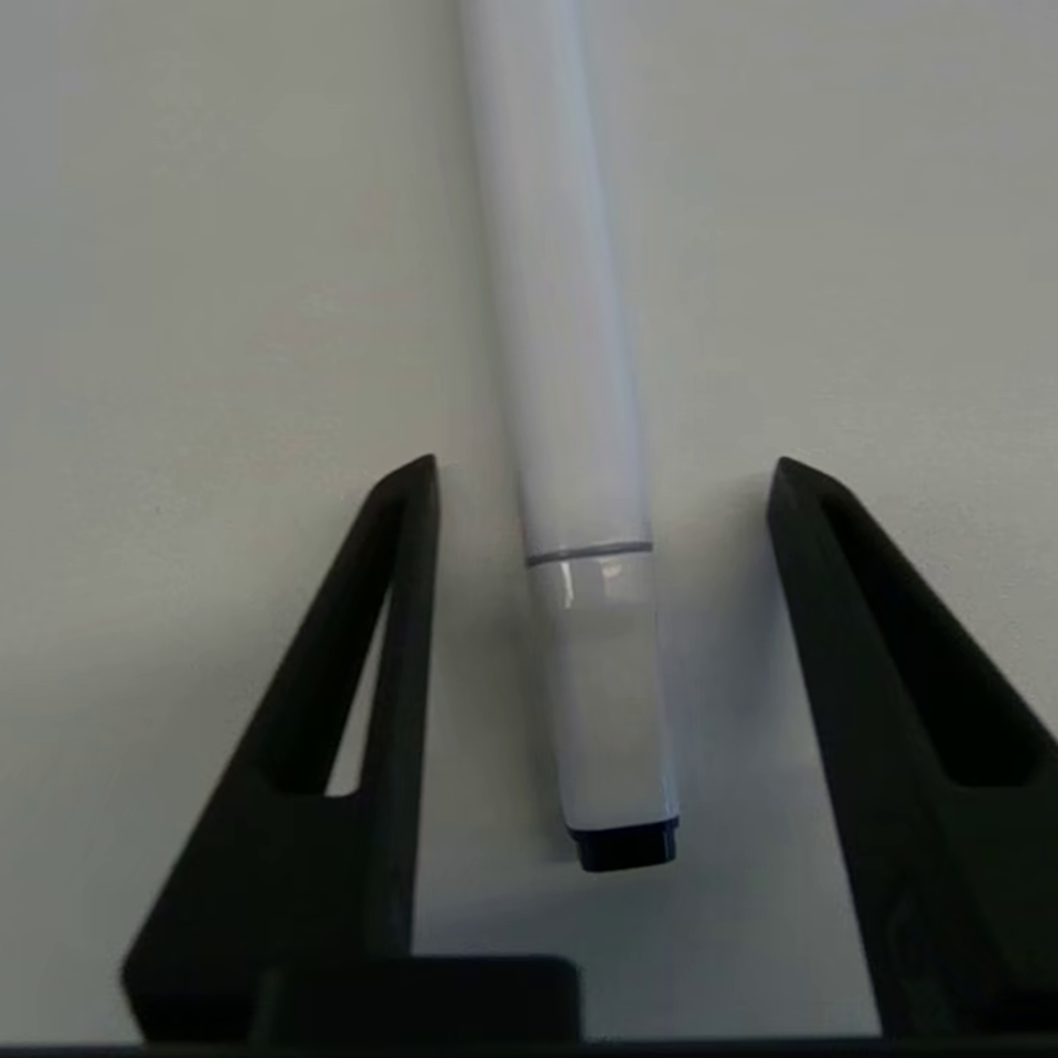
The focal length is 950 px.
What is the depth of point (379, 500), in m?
0.129
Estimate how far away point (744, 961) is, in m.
0.125
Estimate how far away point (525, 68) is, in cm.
13.0
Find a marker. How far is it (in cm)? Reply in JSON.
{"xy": [545, 207], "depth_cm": 12.7}
